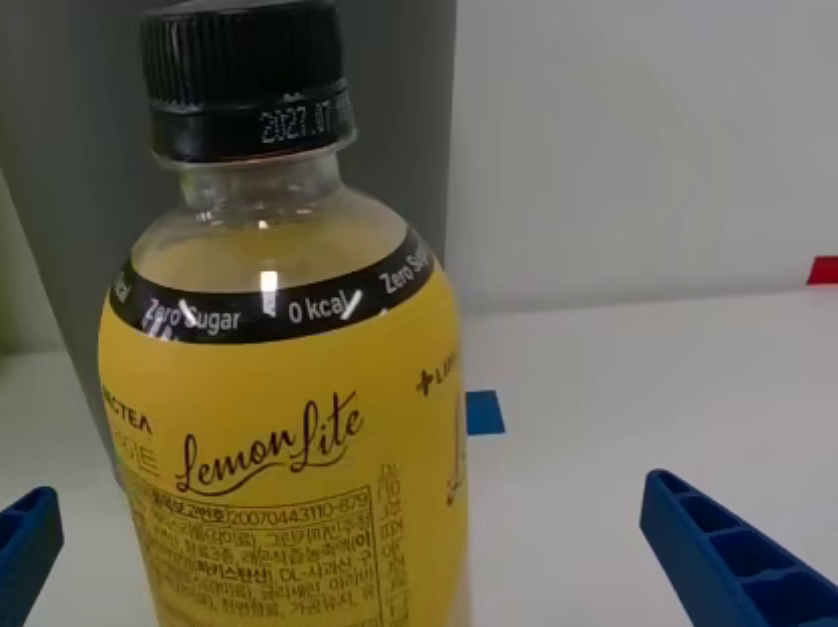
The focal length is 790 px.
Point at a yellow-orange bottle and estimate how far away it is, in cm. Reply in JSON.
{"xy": [284, 394], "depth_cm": 11.0}
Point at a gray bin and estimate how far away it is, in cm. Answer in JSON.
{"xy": [49, 33], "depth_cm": 22.7}
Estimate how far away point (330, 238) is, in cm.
11.6
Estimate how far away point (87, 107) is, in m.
0.237
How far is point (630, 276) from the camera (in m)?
0.466
